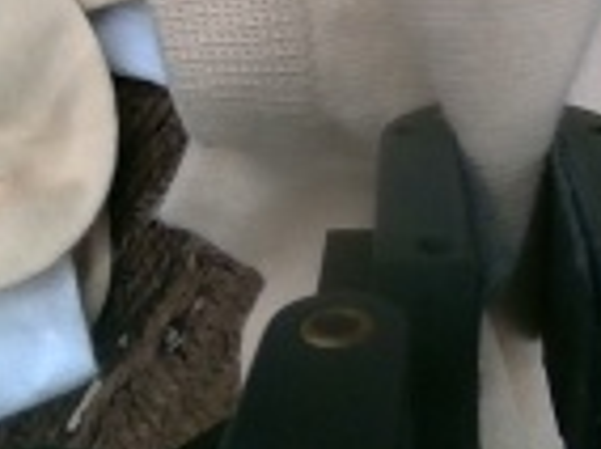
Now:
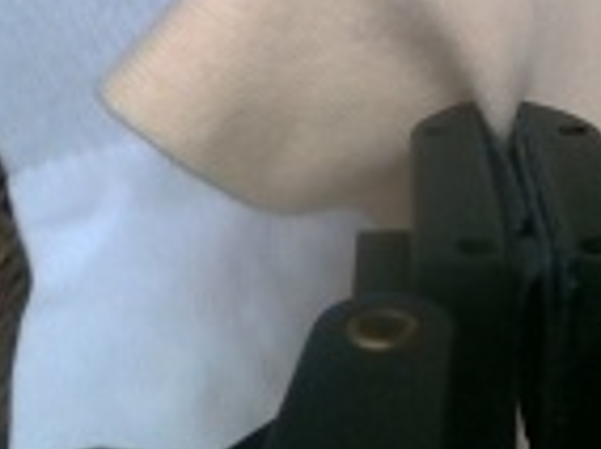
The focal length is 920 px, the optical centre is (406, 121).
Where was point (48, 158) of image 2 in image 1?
out of view
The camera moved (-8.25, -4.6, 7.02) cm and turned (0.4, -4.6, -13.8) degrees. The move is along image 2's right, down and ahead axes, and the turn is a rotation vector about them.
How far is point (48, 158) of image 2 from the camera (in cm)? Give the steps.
Same point in image 1: out of view, so can't triangulate
Estimated depth ≈ 16.4 cm
